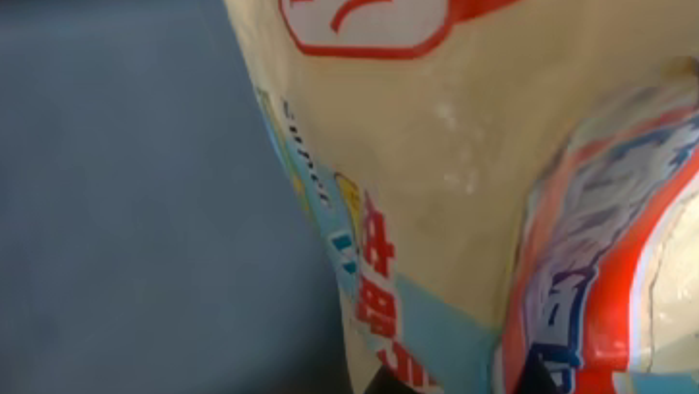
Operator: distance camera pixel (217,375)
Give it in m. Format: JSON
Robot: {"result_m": 0.343}
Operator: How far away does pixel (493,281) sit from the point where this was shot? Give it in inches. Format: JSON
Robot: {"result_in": 2.8}
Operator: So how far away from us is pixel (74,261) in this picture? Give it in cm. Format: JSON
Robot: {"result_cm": 33.4}
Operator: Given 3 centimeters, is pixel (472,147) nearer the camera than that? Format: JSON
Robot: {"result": false}
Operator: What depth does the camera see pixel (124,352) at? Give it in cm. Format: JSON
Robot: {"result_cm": 33.6}
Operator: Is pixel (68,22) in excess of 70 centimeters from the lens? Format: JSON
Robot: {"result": false}
